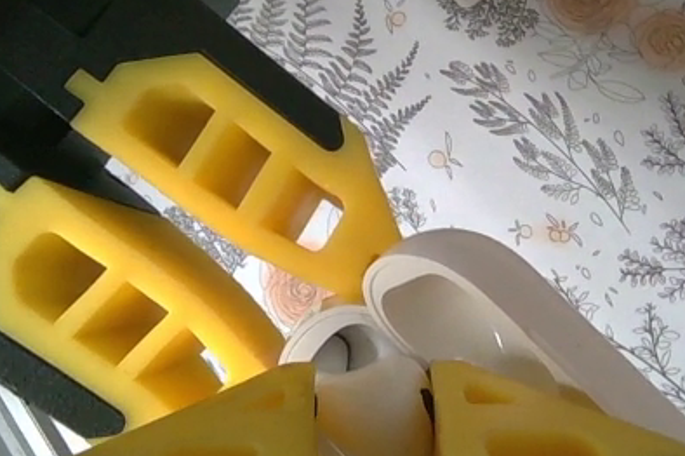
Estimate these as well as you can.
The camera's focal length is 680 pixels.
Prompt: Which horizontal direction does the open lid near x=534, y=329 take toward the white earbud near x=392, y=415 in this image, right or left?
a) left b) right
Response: a) left

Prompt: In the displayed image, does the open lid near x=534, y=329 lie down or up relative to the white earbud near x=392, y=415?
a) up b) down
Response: a) up

